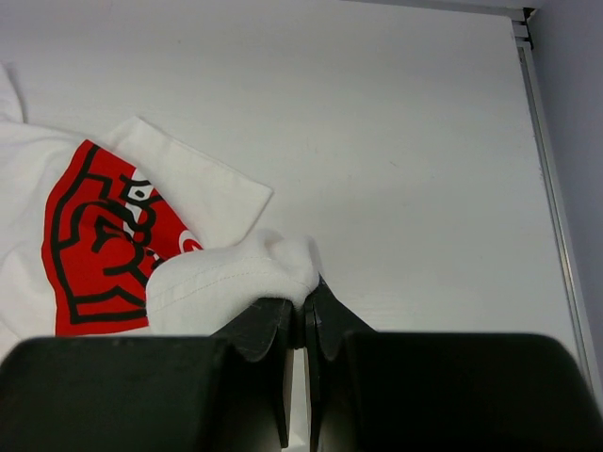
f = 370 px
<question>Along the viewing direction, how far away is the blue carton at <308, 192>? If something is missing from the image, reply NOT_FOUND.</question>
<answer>NOT_FOUND</answer>
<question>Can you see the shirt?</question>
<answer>Yes.</answer>
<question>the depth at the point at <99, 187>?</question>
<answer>Approx. 37.4 centimetres.</answer>
